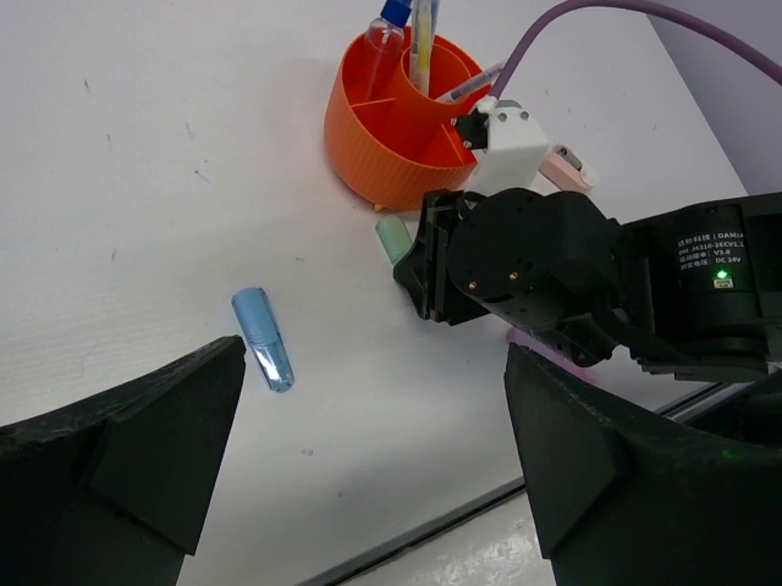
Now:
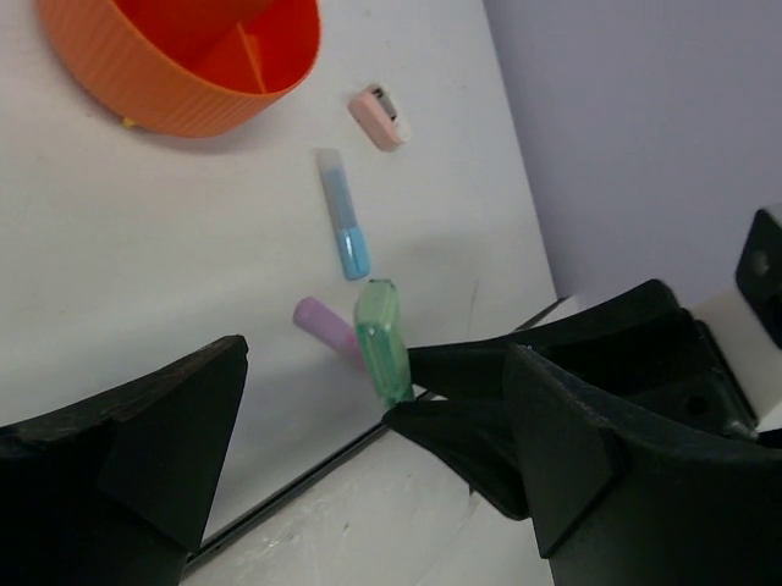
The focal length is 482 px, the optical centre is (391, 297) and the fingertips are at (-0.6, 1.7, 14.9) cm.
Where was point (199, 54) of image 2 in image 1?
[421, 150]
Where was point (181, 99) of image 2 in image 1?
[412, 183]
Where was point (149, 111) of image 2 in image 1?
[392, 196]
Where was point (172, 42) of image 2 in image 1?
[403, 148]
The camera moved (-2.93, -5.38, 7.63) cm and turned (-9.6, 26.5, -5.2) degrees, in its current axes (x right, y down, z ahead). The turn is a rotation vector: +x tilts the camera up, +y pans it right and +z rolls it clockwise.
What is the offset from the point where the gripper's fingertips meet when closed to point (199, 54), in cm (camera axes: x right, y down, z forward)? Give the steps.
Same point in image 1: (421, 150)
Lens distortion: small, but there's too little parallax to triangulate reliably
Depth by eye: about 29.1 cm
Right of the camera: about -11.7 cm
Down from the camera: about -14.9 cm
From the fingertips = (right, down, depth) - fingertips = (-11.7, -14.9, 29.1) - (-0.6, 1.7, 14.9) = (-11.1, -16.6, 14.2) cm
Between the fingers? no
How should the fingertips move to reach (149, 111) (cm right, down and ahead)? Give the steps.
Same point in image 1: (392, 196)
Lens distortion: small
With the camera's turn undone = (392, 196) rotated by (9.6, -26.5, 5.2) degrees = (160, 78)
Disparity in y = 78 - 111 = -33 px
Pixels from centre = 78 - 297 = -219 px
Depth = (focal length * move down - pixels from centre * move ahead) / disparity = (482 * (-5.38) - (-219) * 7.63) / (-33) = (-2593.16 - (-1670.97)) / (-33) = -922.19 / (-33) = 27.9 cm
Right of the camera: about -14.2 cm
Down from the camera: about -10.9 cm
From the fingertips = (right, down, depth) - fingertips = (-14.2, -10.9, 27.9) - (-0.6, 1.7, 14.9) = (-13.6, -12.6, 13.0) cm
Between the fingers? no
